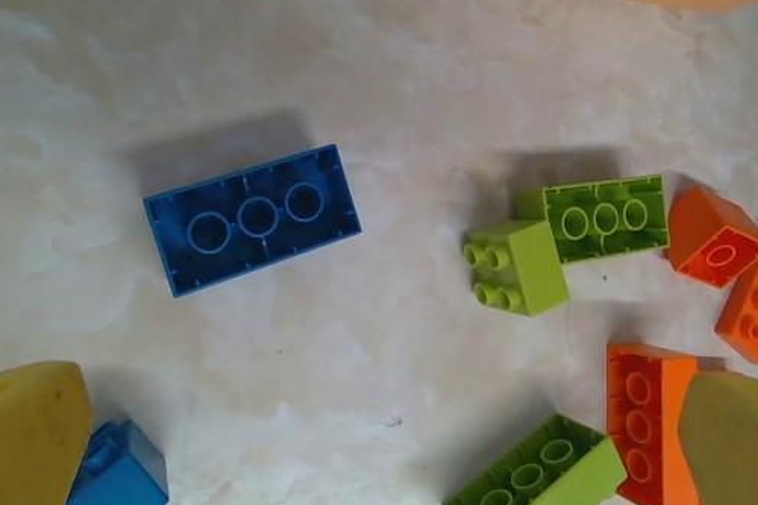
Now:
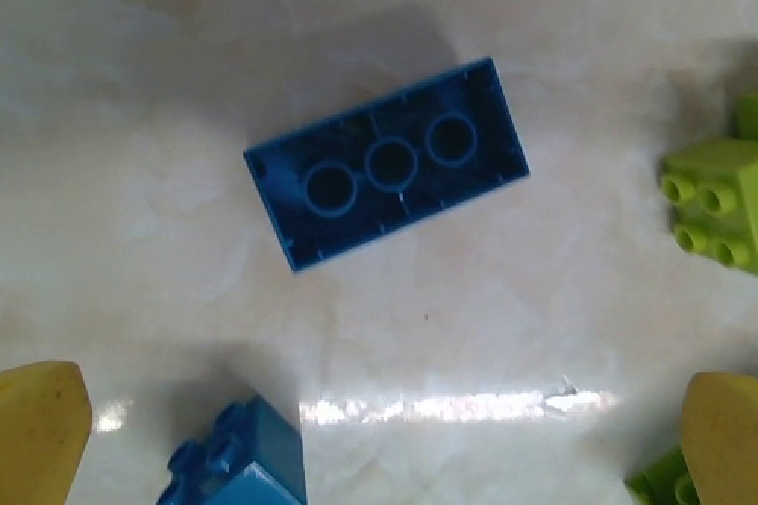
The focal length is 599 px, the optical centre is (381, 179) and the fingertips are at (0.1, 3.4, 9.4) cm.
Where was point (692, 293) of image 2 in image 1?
[490, 341]
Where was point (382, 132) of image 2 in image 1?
[252, 193]
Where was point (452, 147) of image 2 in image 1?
[305, 208]
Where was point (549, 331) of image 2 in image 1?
[380, 369]
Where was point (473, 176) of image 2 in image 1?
[320, 231]
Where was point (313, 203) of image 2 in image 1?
[194, 243]
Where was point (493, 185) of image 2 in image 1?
[334, 238]
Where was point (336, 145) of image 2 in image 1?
[216, 200]
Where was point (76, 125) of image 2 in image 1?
out of view
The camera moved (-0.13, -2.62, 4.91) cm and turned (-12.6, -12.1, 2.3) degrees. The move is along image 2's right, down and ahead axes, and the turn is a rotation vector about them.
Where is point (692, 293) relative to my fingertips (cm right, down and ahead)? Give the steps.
Match in image 1: (490, 341)
Lens distortion: small
With the camera's turn undone = (490, 341) rotated by (12.6, 12.1, -2.3) degrees = (626, 204)
Parallax in y = 204 - 293 = -89 px
Pixels from centre = 204 - 179 = 25 px
Depth = (focal length * move down - pixels from centre * move ahead) / parallax = (599 * (-2.62) - 25 * 4.91) / (-89) = (-1569.38 - 122.75) / (-89) = -1692.13 / (-89) = 19.0 cm
Right of the camera: about 10.0 cm
Down from the camera: about 3.7 cm
From the fingertips = (right, down, depth) - fingertips = (10.0, 3.7, 19.0) - (0.1, 3.4, 9.4) = (9.9, 0.3, 9.6) cm
Between the fingers? no
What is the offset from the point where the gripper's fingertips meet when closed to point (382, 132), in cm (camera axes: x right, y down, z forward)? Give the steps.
Match in image 1: (252, 193)
Lens distortion: small
With the camera's turn undone = (252, 193) rotated by (12.6, 12.1, -2.3) degrees = (378, 63)
Parallax in y = 63 - 132 = -69 px
Pixels from centre = 63 - 179 = -116 px
Depth = (focal length * move down - pixels from centre * move ahead) / parallax = (599 * (-2.62) - (-116) * 4.91) / (-69) = (-1569.38 - (-569.56)) / (-69) = -999.82 / (-69) = 14.5 cm
Right of the camera = (x - centre x) * depth / focal length = (382 - 381) * 14.5 / 599 = 0.0 cm
Down from the camera = (y - centre y) * depth / focal length = (132 - 179) * 14.5 / 599 = -1.1 cm
From the fingertips = (right, down, depth) - fingertips = (0.0, -1.1, 14.5) - (0.1, 3.4, 9.4) = (-0.1, -4.5, 5.1) cm
Between the fingers? no
